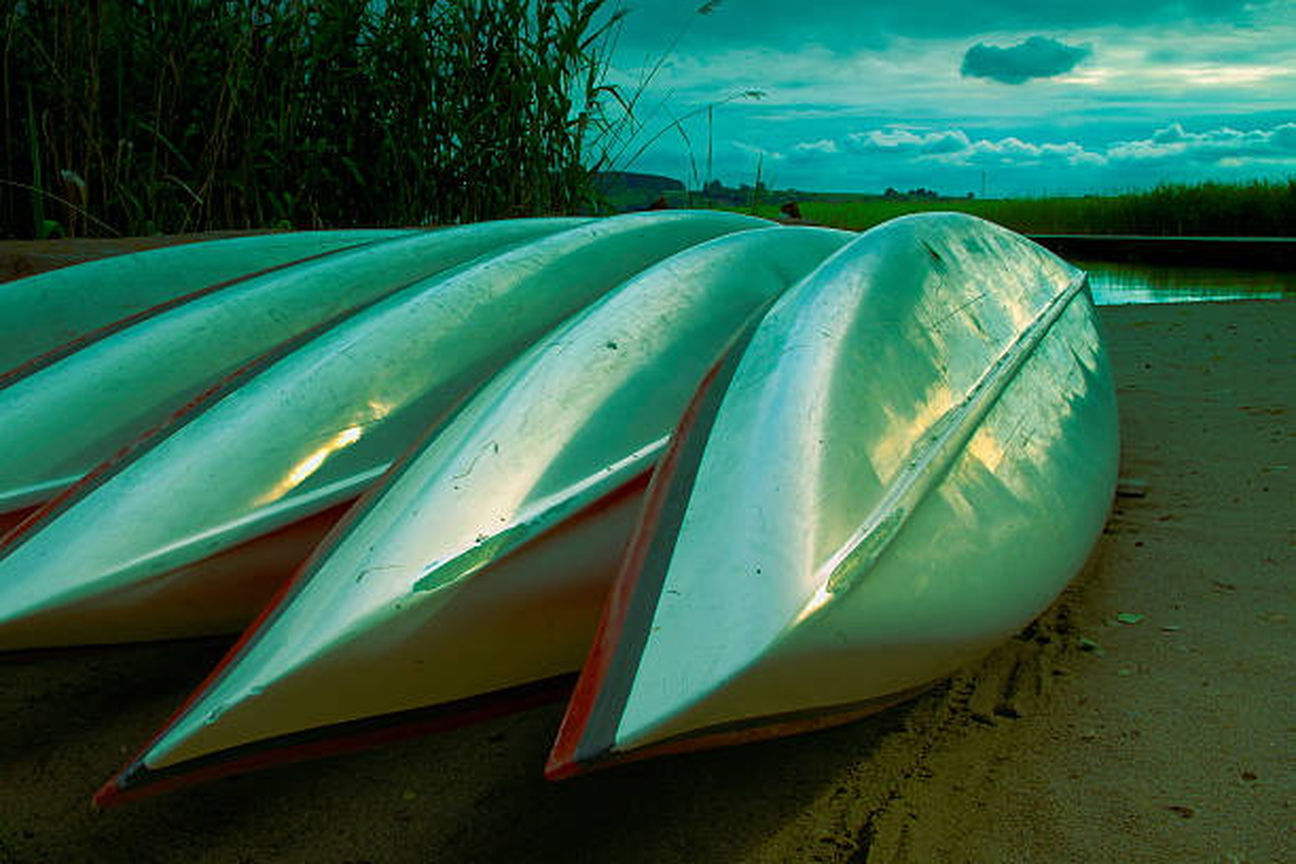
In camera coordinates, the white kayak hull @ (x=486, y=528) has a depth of 101.0 in.
